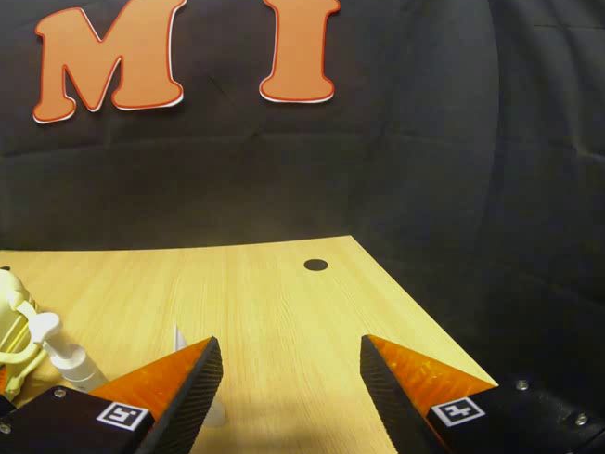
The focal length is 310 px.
Query: Tell me the distance between the camera and the spot at (x=508, y=87).
Result: 48.7 cm
Query: Quick one: depth of the spot at (x=364, y=206)?
Result: 75.7 cm
Query: Depth reading at the pump bottle at (x=68, y=355)?
Result: 18.8 cm
Query: Give the depth of the spot at (x=414, y=160) relative to the camera.
Result: 70.9 cm
